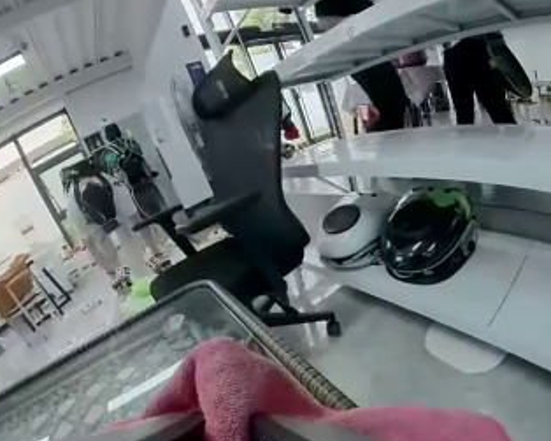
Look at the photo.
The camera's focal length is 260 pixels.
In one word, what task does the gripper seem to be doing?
Wiping
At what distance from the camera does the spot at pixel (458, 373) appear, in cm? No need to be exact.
The camera is 70 cm from the spot at pixel (458, 373).
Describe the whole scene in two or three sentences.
A pink cloth is in the foreground over a glass-topped table with a woven-looking edge, and a black office chair stands just beyond it. To the right, white shelves hold two rounded, helmet-like objects, one white and one black, with the dark-clothed legs of people visible behind the shelves. On the left is a bright room with large windows, wooden furniture and what look like robots standing in the background.
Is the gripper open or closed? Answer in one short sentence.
The gripper looks closed on the pink fabric, though its jaws are mostly hidden.
